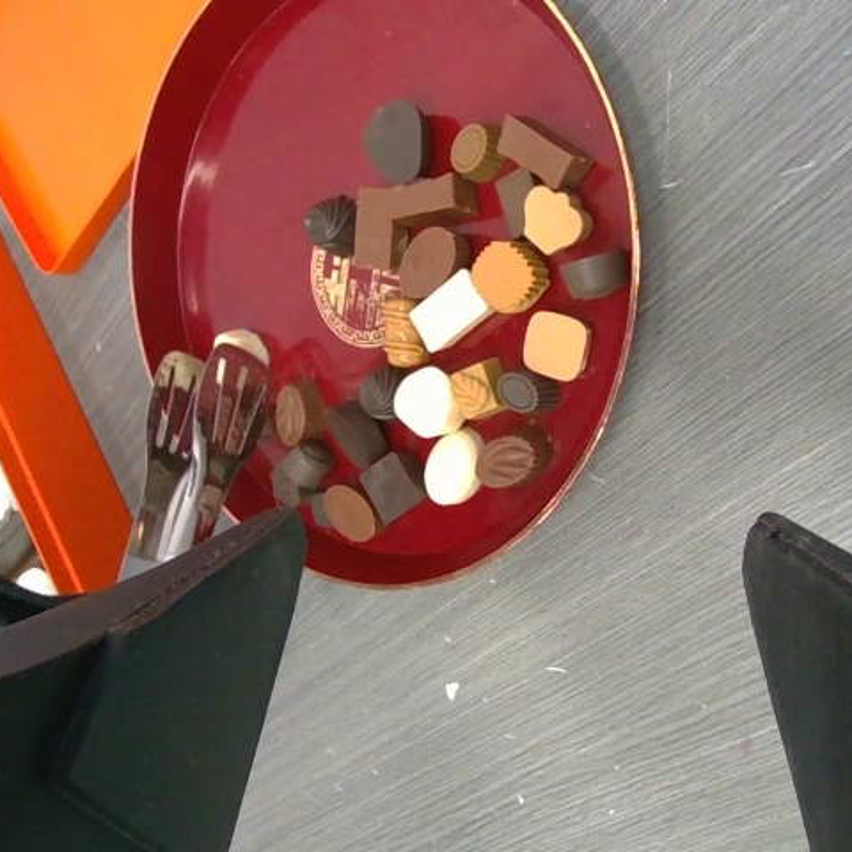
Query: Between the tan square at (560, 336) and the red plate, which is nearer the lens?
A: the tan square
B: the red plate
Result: A
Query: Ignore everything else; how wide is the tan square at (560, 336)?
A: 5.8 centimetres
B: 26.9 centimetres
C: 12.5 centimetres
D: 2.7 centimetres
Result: D
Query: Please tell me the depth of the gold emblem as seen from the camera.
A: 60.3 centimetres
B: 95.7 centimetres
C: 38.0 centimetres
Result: C
